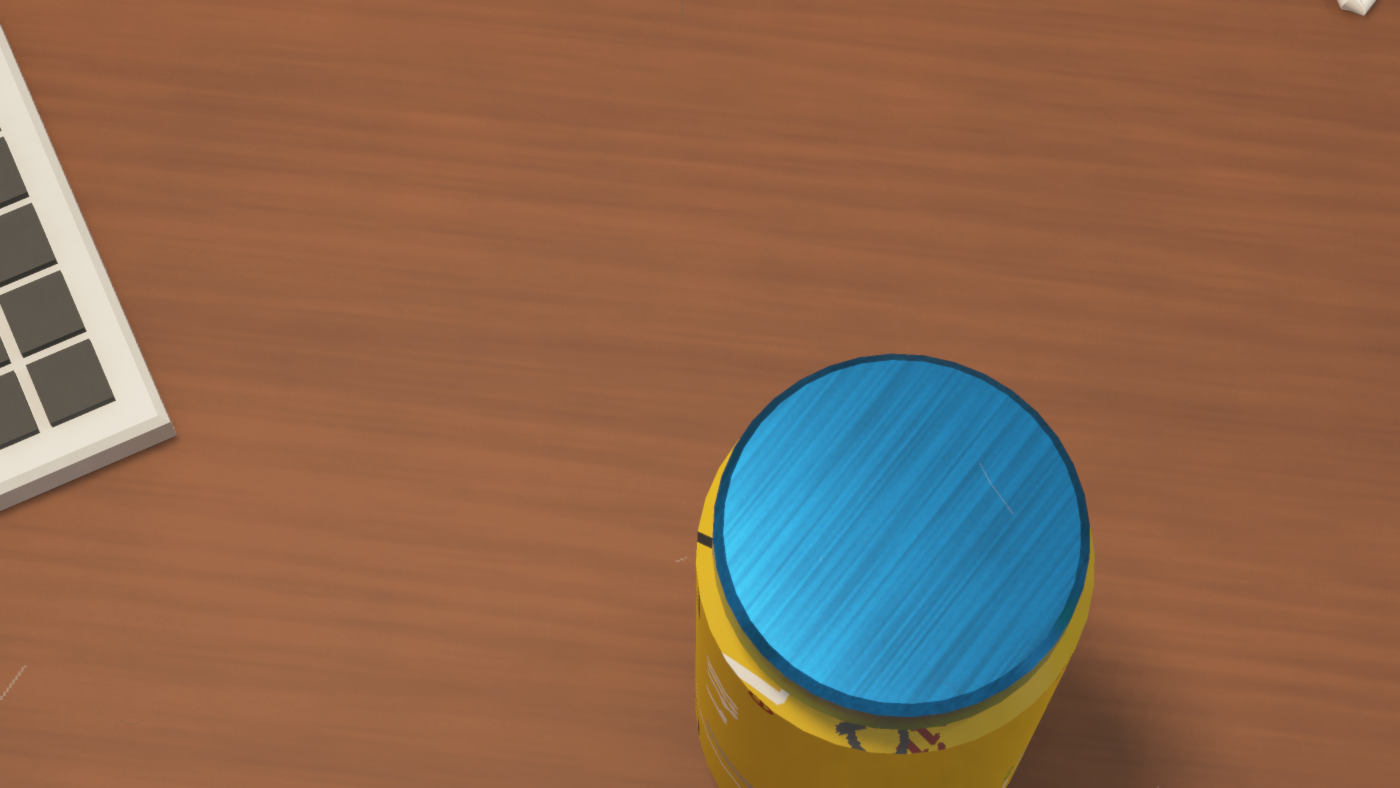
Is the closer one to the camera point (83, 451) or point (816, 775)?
point (816, 775)

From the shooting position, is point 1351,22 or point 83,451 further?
point 1351,22

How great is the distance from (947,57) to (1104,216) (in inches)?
2.23

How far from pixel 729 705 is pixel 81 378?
197 millimetres

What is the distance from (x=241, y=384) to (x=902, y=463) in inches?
8.72

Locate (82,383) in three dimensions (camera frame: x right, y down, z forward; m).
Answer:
(-0.145, -0.002, 0.709)

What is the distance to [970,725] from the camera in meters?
0.56

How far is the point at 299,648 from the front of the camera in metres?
0.71

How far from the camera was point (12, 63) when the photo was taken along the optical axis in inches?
29.14

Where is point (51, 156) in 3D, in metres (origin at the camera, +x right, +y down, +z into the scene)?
(-0.157, -0.057, 0.732)

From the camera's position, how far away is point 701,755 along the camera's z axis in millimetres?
698

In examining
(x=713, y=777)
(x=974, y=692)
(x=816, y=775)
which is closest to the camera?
(x=974, y=692)

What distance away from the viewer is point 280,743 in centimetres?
69.9

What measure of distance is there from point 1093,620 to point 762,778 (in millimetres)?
115

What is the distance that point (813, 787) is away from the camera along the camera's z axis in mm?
610

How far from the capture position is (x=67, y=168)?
0.74m

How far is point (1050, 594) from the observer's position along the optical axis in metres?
0.56
